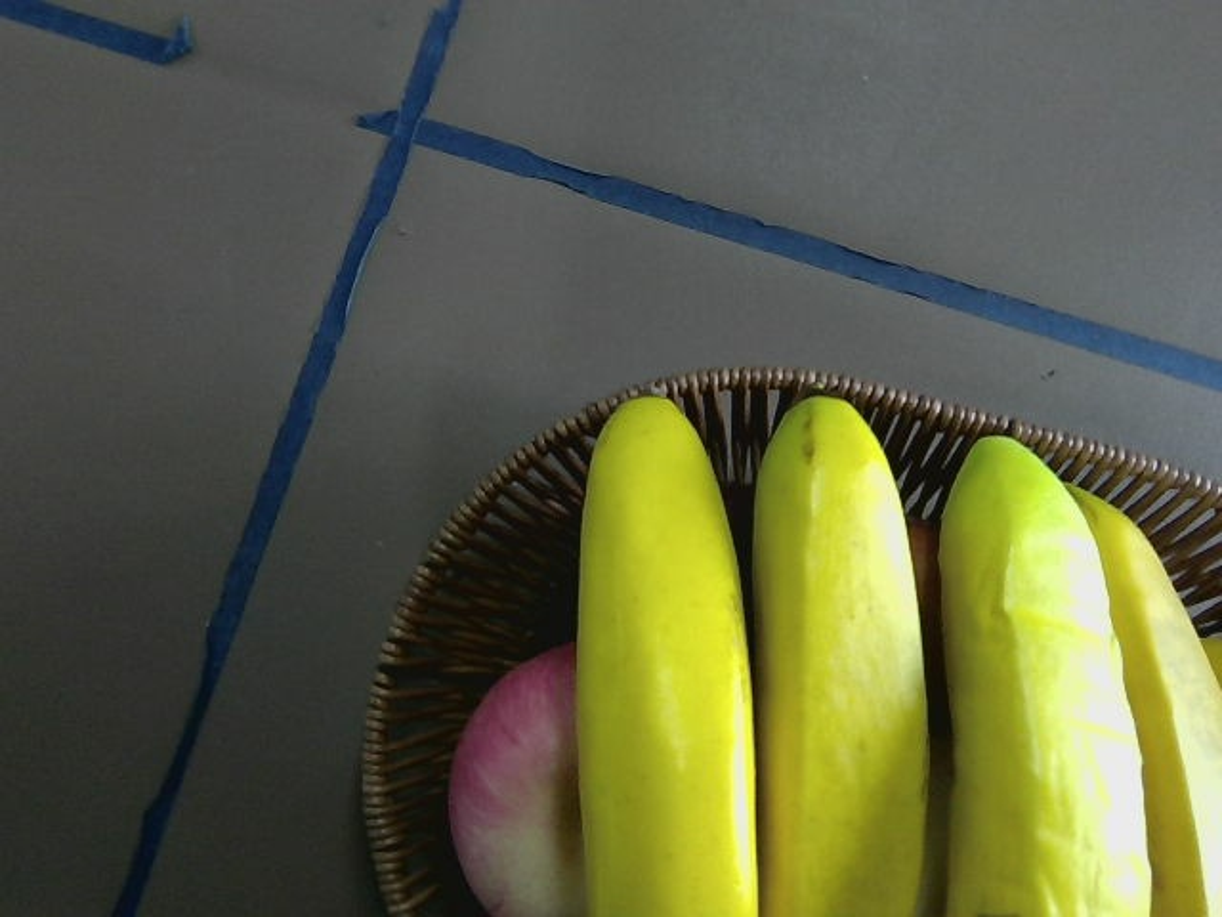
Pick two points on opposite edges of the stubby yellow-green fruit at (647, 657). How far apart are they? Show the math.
Physical size ≈ 3.8 cm
Edge pixels: (577, 660), (747, 655)
Apparent size = √((747 − 577)² + (660 − 655)²) = 170 px
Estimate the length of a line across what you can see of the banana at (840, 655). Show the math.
Physical size ≈ 3.6 cm
Edge pixels: (757, 658), (921, 654)
Apparent size = √((921 − 757)² + (658 − 654)²) = 164 px
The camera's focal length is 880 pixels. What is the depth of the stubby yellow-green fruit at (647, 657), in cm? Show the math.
Distance from the camera = focal length × physical size / apparent size = 880 × 3.8 / 170 = 19.7 cm
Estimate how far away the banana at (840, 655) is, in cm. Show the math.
Distance from the camera = focal length × physical size / apparent size = 880 × 3.6 / 164 = 19.3 cm
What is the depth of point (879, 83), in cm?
31.4
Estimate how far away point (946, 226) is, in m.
0.309
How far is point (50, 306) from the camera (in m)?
0.316
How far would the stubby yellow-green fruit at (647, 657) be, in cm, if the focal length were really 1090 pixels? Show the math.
Distance from the camera = focal length × physical size / apparent size = 1090 × 3.8 / 170 = 24.4 cm
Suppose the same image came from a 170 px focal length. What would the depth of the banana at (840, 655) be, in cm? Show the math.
Distance from the camera = focal length × physical size / apparent size = 170 × 3.6 / 164 = 3.7 cm
